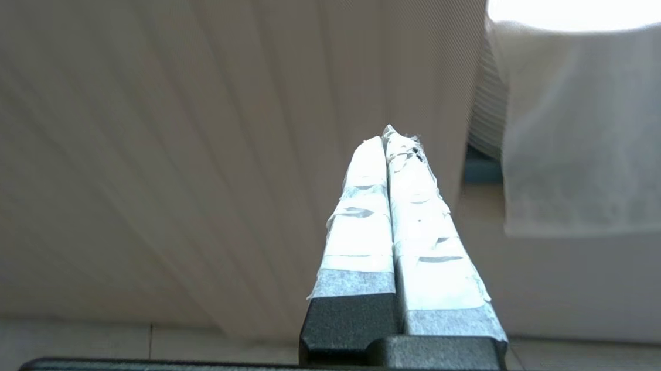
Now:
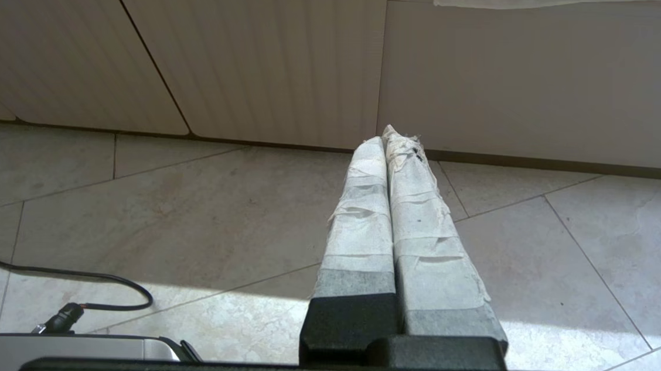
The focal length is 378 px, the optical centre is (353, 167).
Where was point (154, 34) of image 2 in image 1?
[193, 260]
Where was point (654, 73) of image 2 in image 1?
out of view
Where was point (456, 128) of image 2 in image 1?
[530, 322]
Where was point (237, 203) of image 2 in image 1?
out of view
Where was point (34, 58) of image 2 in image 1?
[72, 276]
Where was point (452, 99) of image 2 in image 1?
[526, 300]
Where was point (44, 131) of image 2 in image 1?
[79, 321]
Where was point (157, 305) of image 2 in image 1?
out of view
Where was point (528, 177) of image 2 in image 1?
[621, 364]
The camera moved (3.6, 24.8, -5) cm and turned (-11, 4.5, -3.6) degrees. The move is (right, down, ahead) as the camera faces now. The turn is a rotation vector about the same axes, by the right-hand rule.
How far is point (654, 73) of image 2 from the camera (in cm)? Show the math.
In image 1: out of view, so can't triangulate
Depth: about 62.9 cm
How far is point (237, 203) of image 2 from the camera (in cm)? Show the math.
In image 1: out of view, so can't triangulate
Depth: about 83.2 cm
